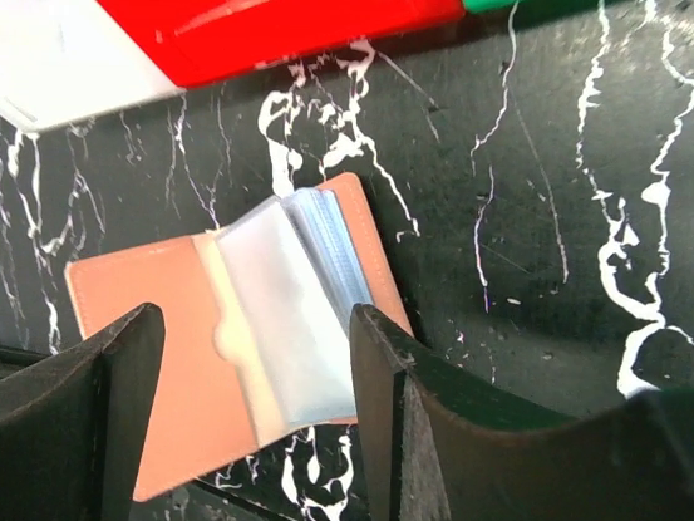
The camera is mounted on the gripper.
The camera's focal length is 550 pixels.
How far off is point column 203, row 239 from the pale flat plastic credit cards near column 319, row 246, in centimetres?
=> 6.1 cm
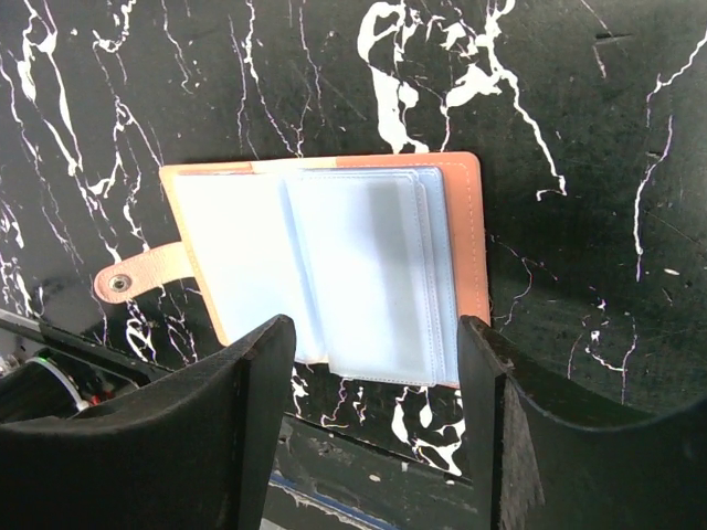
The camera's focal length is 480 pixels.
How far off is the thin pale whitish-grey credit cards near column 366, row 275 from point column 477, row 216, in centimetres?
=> 5.5 cm
